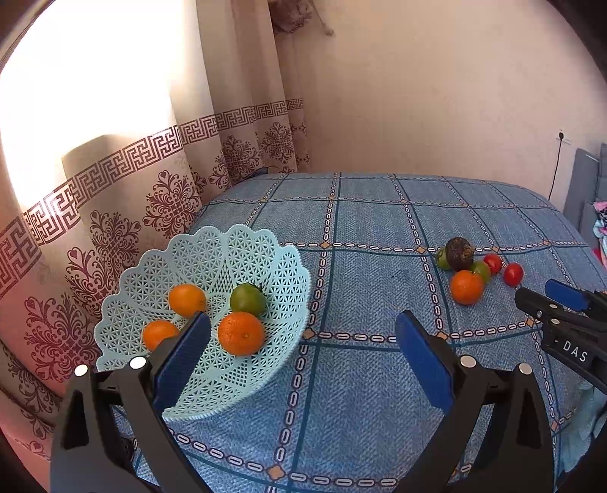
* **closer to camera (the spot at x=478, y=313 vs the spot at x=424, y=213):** The spot at x=478, y=313.
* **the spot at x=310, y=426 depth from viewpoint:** 0.136 m.
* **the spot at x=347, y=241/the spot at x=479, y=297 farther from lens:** The spot at x=347, y=241.
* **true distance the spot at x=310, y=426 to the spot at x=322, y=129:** 1.115 m.
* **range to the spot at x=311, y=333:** 0.204 m.
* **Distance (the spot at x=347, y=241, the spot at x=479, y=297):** 0.177 m.
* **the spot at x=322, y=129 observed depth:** 1.001 m.
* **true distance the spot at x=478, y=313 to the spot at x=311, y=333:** 0.178 m.
